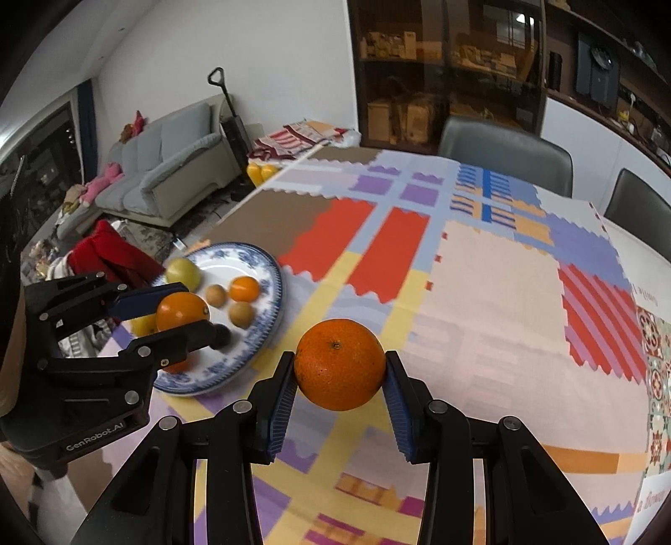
In terms of distance from the camera, does the dimpled orange located at (340, 364) exceed the worktop located at (495, 285)? (yes/no) no
the point at (485, 390) further than 20 inches from cam
(yes/no) no
Is the point at (430, 364) or is the point at (153, 263) the farther one from the camera? The point at (153, 263) is further away.
Determine whether the point at (321, 431) is located at a distance greater than 20 inches from the camera. (yes/no) no
depth of the point at (420, 74)
Roughly is fine. Roughly 34 inches from the viewpoint.
